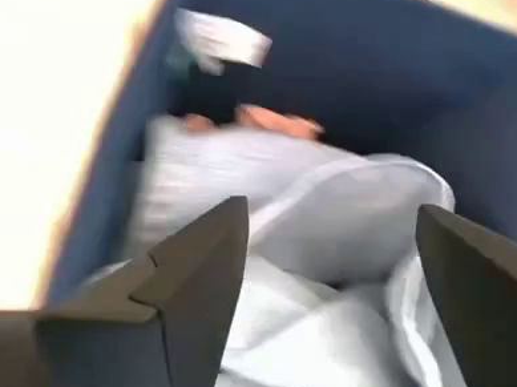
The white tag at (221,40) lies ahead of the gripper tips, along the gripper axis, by 164 mm.
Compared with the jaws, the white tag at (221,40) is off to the left.
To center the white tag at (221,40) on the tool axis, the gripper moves 51 mm to the left and 30 mm up.
